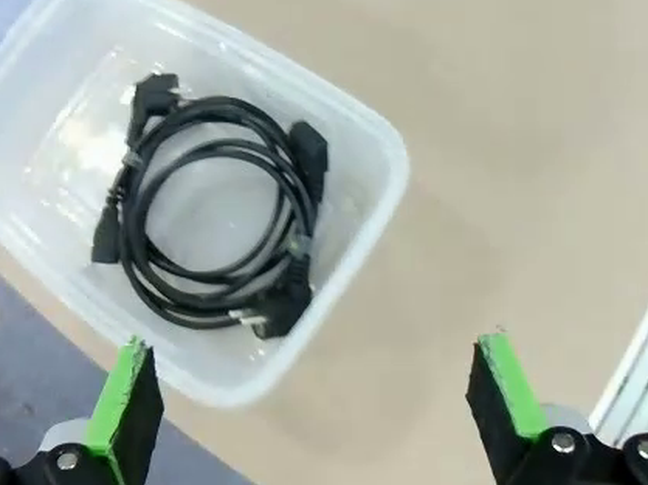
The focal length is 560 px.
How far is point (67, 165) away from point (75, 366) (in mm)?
1073

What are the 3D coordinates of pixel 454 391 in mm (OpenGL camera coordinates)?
(101, -116, -419)

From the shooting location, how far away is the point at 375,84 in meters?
0.47

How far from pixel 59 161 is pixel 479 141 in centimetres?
37.2

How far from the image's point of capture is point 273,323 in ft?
1.28

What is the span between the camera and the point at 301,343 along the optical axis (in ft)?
1.08

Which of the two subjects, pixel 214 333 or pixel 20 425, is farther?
pixel 20 425

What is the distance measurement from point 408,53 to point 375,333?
242mm

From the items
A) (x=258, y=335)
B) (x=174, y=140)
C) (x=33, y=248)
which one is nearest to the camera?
(x=33, y=248)

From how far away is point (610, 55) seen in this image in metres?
0.46

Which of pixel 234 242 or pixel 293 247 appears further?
pixel 234 242

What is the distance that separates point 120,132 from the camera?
1.552 feet

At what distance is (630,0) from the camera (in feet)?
1.52

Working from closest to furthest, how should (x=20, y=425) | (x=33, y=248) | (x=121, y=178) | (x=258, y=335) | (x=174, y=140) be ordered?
(x=33, y=248) < (x=258, y=335) < (x=121, y=178) < (x=174, y=140) < (x=20, y=425)

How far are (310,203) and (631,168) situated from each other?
11.08 inches

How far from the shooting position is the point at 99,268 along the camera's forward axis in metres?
0.44

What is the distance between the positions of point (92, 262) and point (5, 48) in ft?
0.62

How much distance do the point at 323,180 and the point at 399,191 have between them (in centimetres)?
7.7

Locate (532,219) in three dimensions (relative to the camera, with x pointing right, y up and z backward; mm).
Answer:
(170, 17, -436)

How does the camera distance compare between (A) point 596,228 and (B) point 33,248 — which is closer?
(B) point 33,248

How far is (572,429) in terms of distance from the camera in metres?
0.10

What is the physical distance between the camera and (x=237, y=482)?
1287 millimetres

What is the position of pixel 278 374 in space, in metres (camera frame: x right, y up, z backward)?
(-0.027, -0.078, -0.327)
